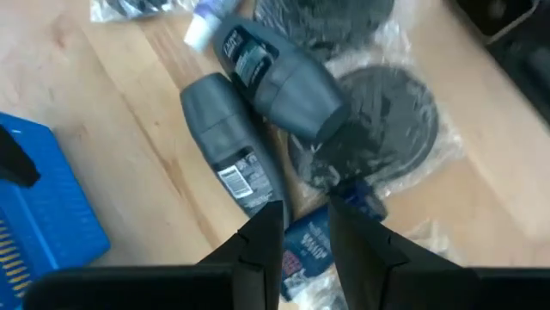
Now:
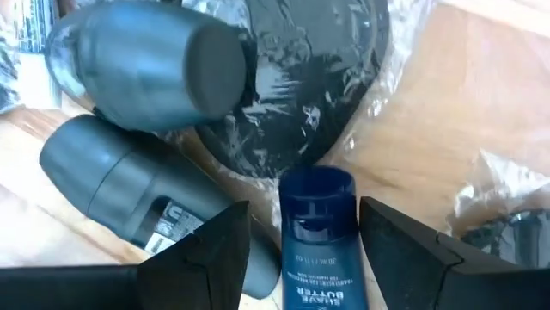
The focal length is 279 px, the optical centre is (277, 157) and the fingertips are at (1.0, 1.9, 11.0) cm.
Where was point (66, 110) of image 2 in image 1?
[200, 57]
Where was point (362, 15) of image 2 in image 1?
[419, 139]
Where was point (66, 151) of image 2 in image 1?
[204, 94]
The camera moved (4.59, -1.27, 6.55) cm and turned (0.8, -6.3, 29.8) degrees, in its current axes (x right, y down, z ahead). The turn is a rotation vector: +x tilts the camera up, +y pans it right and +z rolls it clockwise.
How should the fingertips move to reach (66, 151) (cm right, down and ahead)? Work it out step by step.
Match in image 1: (204, 94)
Lens distortion: small
Without the rotation = (204, 94) rotated by (-0.8, 6.3, -29.8) degrees = (215, 135)
Disparity in x = 215 - 66 = 149 px
Pixels from centre = 215 - 277 = -62 px
Depth = (focal length * move right - pixels from centre * move ahead) / disparity = (279 * 4.59 - (-62) * 6.55) / 149 = (1280.61 - (-406.1)) / 149 = 1686.71 / 149 = 11.3 cm
Right of the camera ≈ -8.7 cm
Down from the camera ≈ -0.3 cm
From the fingertips = (right, down, depth) - fingertips = (-8.7, -0.3, 11.3) - (1.0, 1.9, 11.0) = (-9.7, -2.2, 0.3) cm
Would closing now pinch that exact spot? no
